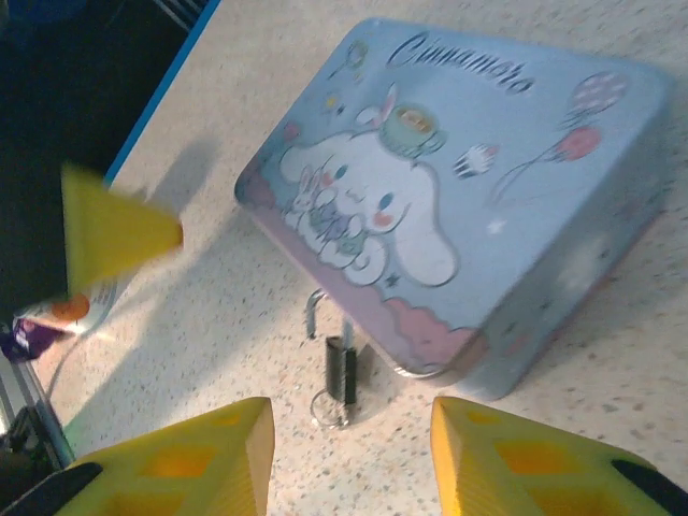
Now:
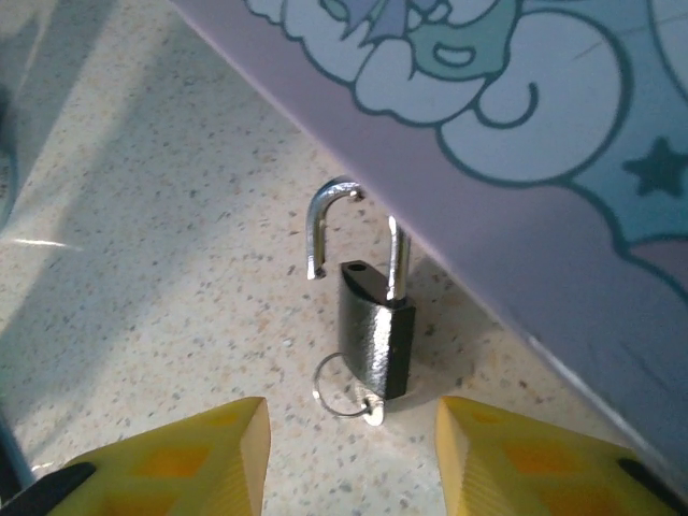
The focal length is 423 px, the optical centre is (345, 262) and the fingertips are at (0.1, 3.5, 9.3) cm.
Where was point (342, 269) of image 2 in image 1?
[327, 340]
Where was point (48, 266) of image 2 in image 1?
[133, 350]
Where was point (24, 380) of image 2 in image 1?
[101, 436]
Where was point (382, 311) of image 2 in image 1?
[345, 353]
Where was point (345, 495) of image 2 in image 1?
[326, 477]
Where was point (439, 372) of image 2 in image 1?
[379, 395]
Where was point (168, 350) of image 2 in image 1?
[218, 401]
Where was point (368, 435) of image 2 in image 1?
[340, 437]
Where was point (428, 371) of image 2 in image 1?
[374, 395]
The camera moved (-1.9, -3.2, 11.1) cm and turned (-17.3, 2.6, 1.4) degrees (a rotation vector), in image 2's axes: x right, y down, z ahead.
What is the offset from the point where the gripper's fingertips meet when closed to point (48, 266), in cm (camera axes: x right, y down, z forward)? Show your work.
In image 1: (133, 350)
Lens distortion: small
With the camera's turn undone = (133, 350) rotated by (17.3, -2.6, -1.4) degrees = (113, 227)
Parallax in x = 113 - 48 = 65 px
Pixels from centre = 113 - 345 = -232 px
Depth = (focal length * move right - pixels from centre * move ahead) / parallax = (423 * (-1.9) - (-232) * 11.1) / 65 = (-803.7 - (-2575.2)) / 65 = 1771.5 / 65 = 27.3 cm
Right of the camera ≈ -19.4 cm
Down from the camera ≈ 0.2 cm
Offset = (right, down, depth) - fingertips = (-19.4, 0.2, 27.3) - (0.1, 3.5, 9.3) = (-19.5, -3.3, 18.0) cm
Between the fingers? no
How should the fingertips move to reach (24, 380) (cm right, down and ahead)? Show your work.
In image 1: (101, 436)
Lens distortion: small
With the camera's turn undone = (101, 436) rotated by (17.3, -2.6, -1.4) degrees = (97, 308)
Parallax in x = 97 - 24 = 73 px
Pixels from centre = 97 - 345 = -248 px
Depth = (focal length * move right - pixels from centre * move ahead) / parallax = (423 * (-1.9) - (-248) * 11.1) / 73 = (-803.7 - (-2752.8)) / 73 = 1949.1 / 73 = 26.7 cm
Right of the camera ≈ -20.6 cm
Down from the camera ≈ 7.5 cm
Offset = (right, down, depth) - fingertips = (-20.6, 7.5, 26.7) - (0.1, 3.5, 9.3) = (-20.7, 4.0, 17.4) cm
Between the fingers? no
